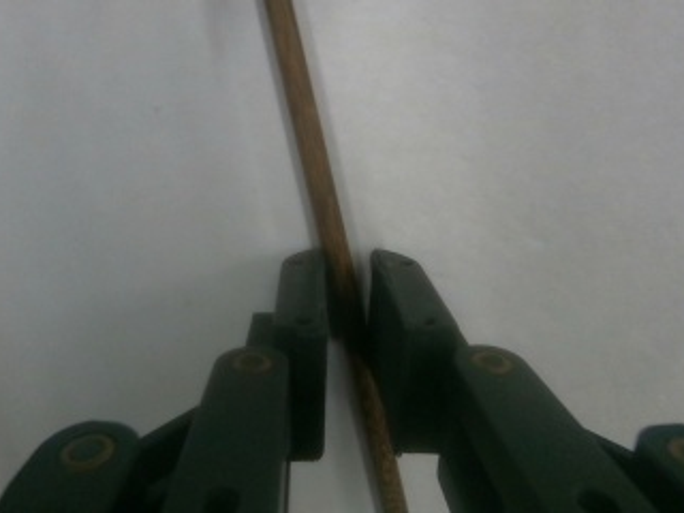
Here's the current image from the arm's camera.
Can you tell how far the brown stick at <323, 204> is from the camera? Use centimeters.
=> 10.4 centimetres
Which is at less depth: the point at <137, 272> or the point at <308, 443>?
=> The point at <308, 443>
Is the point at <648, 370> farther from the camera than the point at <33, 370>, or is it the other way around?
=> The point at <648, 370>
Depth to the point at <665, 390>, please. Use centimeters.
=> 13.0 centimetres
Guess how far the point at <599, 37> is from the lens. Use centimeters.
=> 10.6 centimetres
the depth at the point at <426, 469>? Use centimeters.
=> 12.1 centimetres
